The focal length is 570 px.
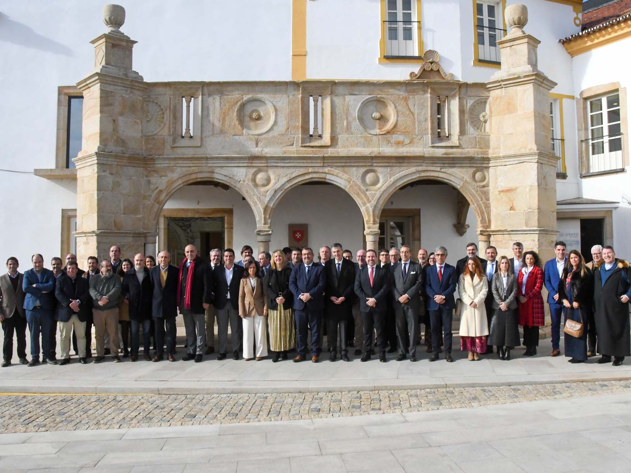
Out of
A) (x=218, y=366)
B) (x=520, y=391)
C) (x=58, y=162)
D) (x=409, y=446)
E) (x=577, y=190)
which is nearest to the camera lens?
(x=409, y=446)

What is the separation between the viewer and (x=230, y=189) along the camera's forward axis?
12.8 m

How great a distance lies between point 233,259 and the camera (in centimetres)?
810

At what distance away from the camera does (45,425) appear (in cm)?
543

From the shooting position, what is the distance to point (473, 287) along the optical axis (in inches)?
305

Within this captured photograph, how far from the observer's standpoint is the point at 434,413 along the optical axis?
544 cm

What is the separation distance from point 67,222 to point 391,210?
7412 millimetres

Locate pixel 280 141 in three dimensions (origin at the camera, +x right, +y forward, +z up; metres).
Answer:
(-0.58, 9.52, 1.58)

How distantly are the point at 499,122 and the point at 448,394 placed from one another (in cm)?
508

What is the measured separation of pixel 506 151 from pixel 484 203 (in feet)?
2.98

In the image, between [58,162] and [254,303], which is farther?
[58,162]

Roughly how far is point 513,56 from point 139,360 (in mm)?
7555

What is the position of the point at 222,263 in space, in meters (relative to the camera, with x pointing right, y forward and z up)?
(-1.35, 8.33, -0.39)

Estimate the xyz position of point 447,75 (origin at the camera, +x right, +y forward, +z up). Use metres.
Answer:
(3.19, 13.66, 3.89)

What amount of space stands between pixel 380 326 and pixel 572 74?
38.0 feet

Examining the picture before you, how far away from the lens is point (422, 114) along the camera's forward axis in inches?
374

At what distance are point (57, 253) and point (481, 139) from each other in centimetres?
956

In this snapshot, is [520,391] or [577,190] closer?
[520,391]

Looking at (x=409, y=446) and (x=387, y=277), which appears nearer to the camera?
(x=409, y=446)

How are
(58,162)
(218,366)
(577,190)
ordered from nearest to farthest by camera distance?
(218,366)
(58,162)
(577,190)

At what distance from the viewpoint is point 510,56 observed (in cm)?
939

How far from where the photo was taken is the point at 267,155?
944 centimetres

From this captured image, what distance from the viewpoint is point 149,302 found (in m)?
8.07
